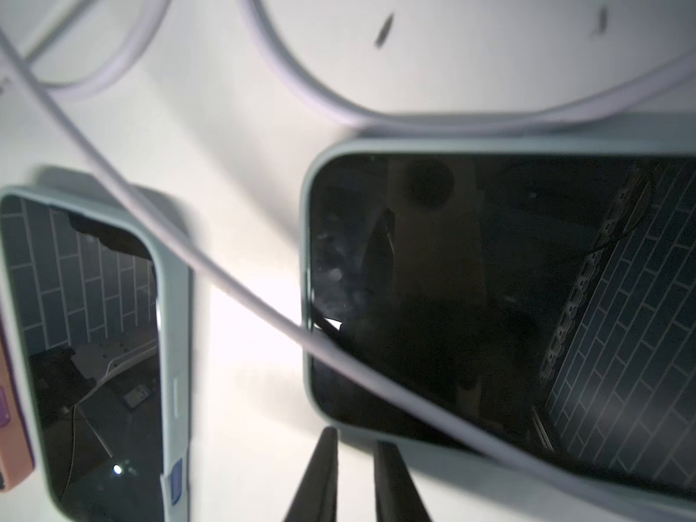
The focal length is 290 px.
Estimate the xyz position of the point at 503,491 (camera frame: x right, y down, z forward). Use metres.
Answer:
(0.046, 0.064, 0.085)

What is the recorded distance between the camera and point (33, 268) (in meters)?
0.105

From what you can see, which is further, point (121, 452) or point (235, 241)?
point (121, 452)

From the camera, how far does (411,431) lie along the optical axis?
0.081 m

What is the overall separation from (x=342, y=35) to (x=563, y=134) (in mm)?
54

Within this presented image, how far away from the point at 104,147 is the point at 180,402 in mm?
85

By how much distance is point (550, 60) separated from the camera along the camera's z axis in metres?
0.063

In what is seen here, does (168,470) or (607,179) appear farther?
(168,470)

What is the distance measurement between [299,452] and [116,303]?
3.16 inches

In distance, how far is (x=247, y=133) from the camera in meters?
0.082

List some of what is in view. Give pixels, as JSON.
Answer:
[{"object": "pale-cased phone", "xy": [468, 293]}]

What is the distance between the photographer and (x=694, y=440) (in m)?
0.065

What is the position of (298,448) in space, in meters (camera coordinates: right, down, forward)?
(-0.018, 0.064, 0.104)

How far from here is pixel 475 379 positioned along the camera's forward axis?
7.2cm

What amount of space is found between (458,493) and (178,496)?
11.0 cm

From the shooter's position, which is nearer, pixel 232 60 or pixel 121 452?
pixel 232 60

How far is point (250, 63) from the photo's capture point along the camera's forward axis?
3.05 inches

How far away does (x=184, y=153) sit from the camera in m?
0.088
